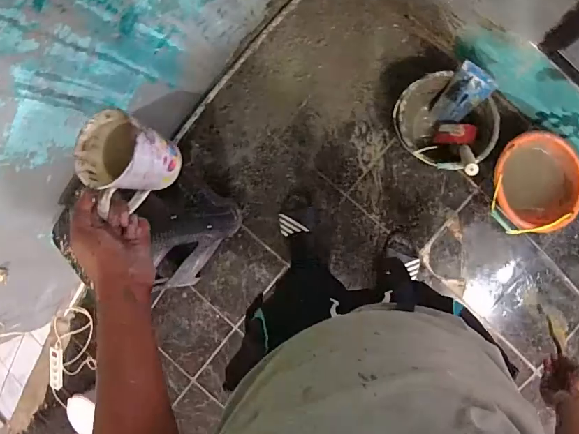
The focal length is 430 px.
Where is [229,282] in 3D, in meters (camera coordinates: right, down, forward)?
(-0.217, 0.234, 1.542)

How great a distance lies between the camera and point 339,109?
4.557 ft

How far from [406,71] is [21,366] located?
2.150m

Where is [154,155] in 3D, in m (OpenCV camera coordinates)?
(-0.153, -0.073, 0.471)

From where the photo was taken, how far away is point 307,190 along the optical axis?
1420 millimetres

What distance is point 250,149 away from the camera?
1458 mm

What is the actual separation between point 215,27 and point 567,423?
4.182 feet

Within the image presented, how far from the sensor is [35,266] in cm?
128.9

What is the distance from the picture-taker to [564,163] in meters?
1.044

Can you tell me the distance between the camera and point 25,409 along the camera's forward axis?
184.1cm

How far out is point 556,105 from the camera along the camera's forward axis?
970 millimetres

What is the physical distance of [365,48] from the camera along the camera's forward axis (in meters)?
1.338

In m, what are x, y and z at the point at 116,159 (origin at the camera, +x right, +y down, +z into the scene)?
(-0.212, -0.075, 0.498)

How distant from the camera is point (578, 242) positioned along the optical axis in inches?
48.37
